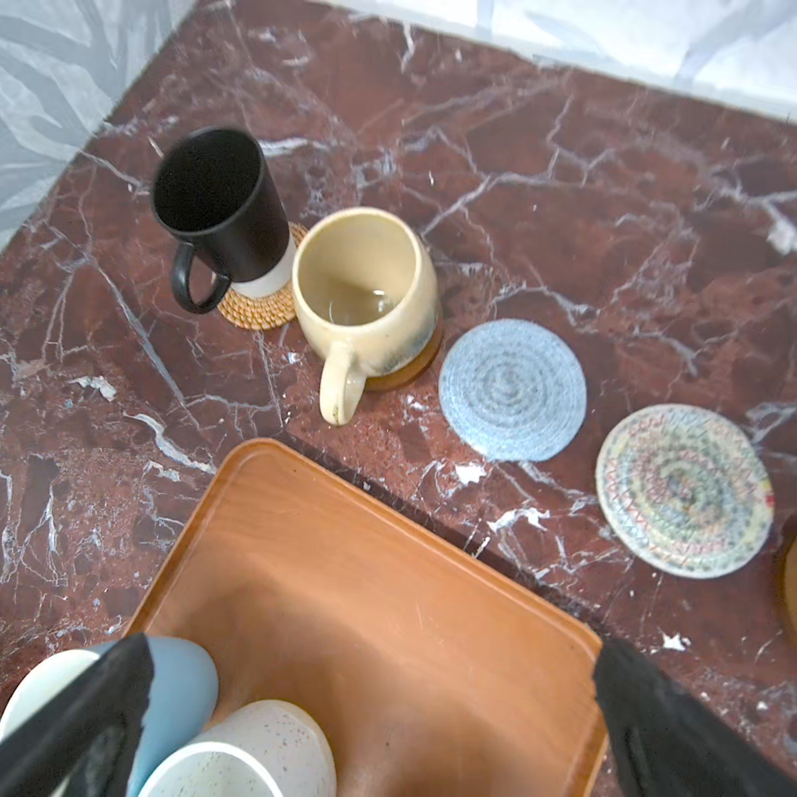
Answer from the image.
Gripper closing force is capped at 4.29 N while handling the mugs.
**Looking at the picture, what's the actual width of the blue-grey at x=513, y=389? A rough figure will do. Reply in plain English.**
Somewhere near 11 cm.

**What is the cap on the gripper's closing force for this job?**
4.29 N

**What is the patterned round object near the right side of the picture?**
A multicoloured woven coaster

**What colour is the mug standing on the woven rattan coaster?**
It is mostly black with a white band at the base.

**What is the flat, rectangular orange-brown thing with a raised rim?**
A tray

**Camera-wise, the blue-grey at x=513, y=389 or the rattan coaster at x=261, y=307, which is closer? Reply in plain English.**
The blue-grey is nearer the lens.

